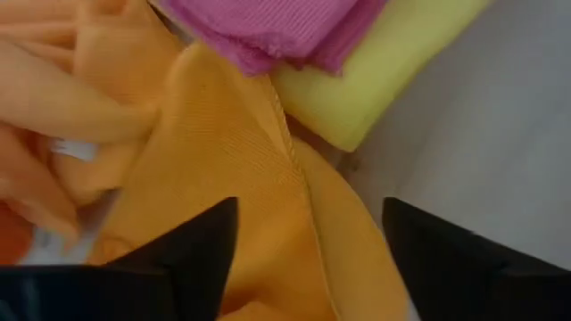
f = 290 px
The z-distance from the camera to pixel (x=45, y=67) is 12 centimetres.
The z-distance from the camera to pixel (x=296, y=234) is 13 centimetres.
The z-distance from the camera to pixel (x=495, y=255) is 6 centimetres.
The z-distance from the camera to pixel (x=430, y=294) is 8 centimetres.
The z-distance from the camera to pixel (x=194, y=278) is 7 centimetres.
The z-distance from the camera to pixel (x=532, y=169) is 14 centimetres.
